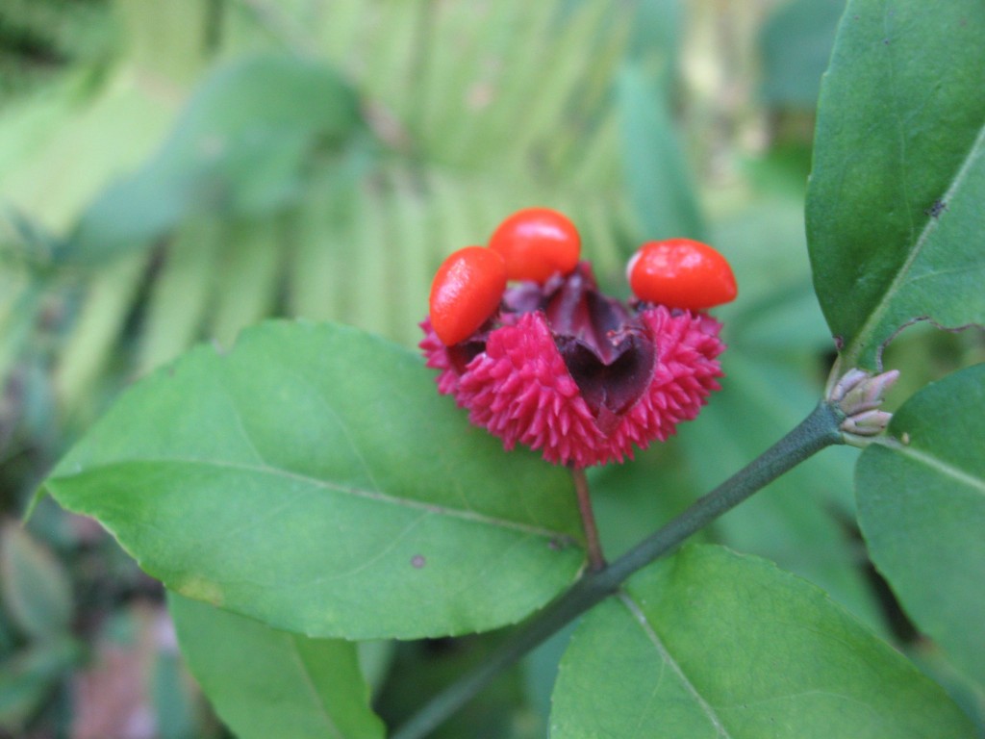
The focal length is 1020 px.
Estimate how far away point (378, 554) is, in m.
0.063
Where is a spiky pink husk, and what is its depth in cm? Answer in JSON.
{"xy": [556, 400], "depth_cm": 6.1}
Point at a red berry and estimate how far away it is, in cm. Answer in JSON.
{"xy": [681, 275], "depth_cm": 6.4}
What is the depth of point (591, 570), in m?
0.067
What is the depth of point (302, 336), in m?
0.069
